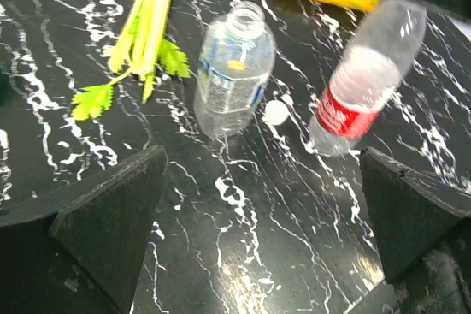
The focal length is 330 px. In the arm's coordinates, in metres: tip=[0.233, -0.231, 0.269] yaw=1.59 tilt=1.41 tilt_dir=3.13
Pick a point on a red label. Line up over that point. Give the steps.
Red label: pixel (348, 123)
Spot straight below the gripper: (207, 246)
Error right in the picture ≈ 0.131 m
Error up in the picture ≈ 0.116 m
Picture right, in the arm's axes = (cos(yaw), sin(yaw)) = (cos(1.59), sin(1.59)) = (-0.019, 1.000)
Picture up, in the arm's axes = (-sin(yaw), cos(yaw)) = (-1.000, -0.019)
Move = error right × picture right + error up × picture up = 0.131 × (-0.019, 1.000) + 0.116 × (-1.000, -0.019) = (-0.118, 0.129) m
New position = tip + move = (0.233, -0.231) + (-0.118, 0.129) = (0.115, -0.102) m
Distance to move = √((-0.118)² + 0.129²) = 0.175 m
Lined up before the move (within 0.02 m)? 0.175 ≥ 0.02, so no
